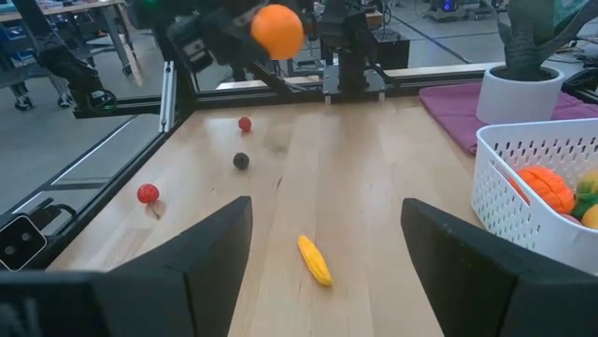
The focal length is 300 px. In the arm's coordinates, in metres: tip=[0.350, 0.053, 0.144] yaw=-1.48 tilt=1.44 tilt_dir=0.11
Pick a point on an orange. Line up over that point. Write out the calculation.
Orange: at (277, 26)
Where the gripper would land: below the picture
Offset right in the picture ≈ -0.028 m
Offset up in the picture ≈ 0.243 m
Picture right, in the arm's axes = (cos(yaw), sin(yaw)) = (cos(-1.48), sin(-1.48)) = (0.091, -0.996)
Picture up, in the arm's axes = (-sin(yaw), cos(yaw)) = (0.996, 0.091)
Move = offset right × picture right + offset up × picture up = -0.028 × (0.091, -0.996) + 0.243 × (0.996, 0.091) = (0.239, 0.050) m
Goal = tip + move = (0.350, 0.053) + (0.239, 0.050) = (0.589, 0.103) m
Length of the move = √(0.239² + 0.050²) = 0.244 m
Lined up already (within 0.02 m)? 0.244 ≥ 0.02, so no
